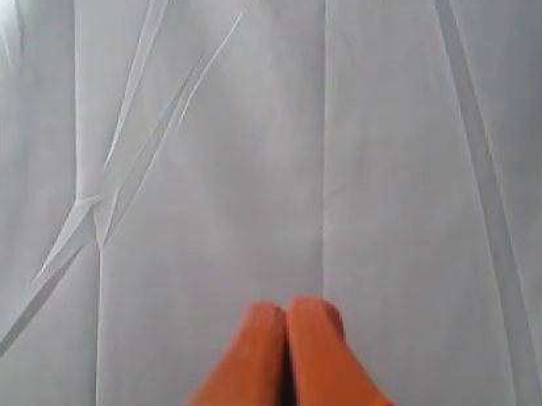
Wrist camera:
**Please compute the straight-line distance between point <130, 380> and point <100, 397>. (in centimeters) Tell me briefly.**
About 3.7 centimeters, straight-line.

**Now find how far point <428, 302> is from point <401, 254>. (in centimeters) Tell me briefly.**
roughly 6.0 centimeters

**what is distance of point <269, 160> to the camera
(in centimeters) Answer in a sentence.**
I'd estimate 72.3 centimeters.

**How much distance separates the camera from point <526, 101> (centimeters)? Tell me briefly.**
About 71.4 centimeters.

